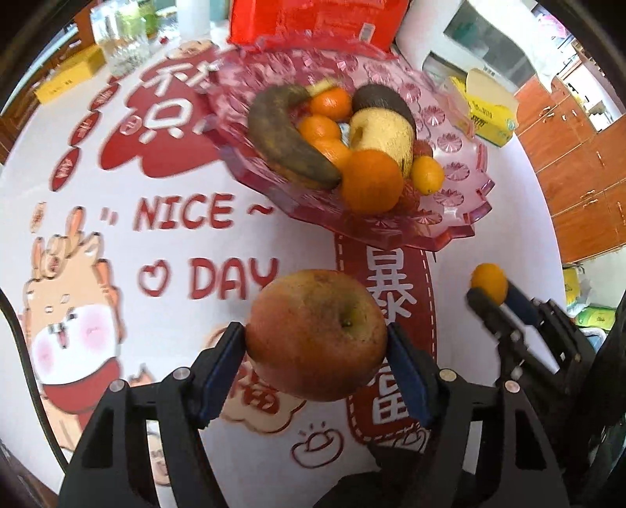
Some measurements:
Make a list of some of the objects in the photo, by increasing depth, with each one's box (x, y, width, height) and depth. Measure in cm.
brown banana: [248, 80, 93, 110]; 14.3 cm
pink glass fruit bowl: [206, 41, 288, 210]; 16.5 cm

